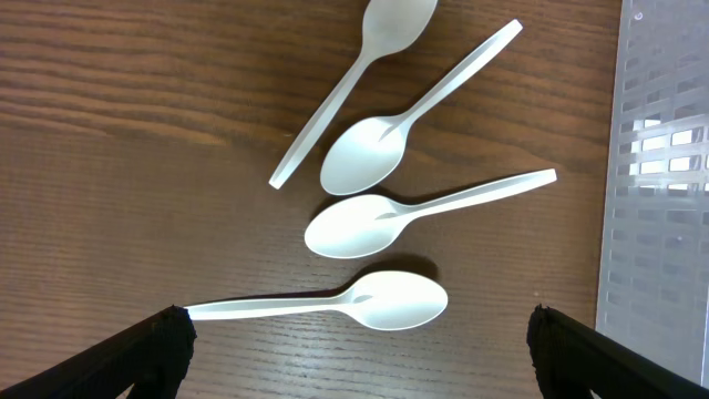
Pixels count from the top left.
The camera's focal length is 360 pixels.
Along the tool axis, the large spoon at <392, 300> sits beyond the tool tip by 0.102 metres.
Measured left/right from the fingertips, the large spoon at <392, 300> sits 0.022 metres right.
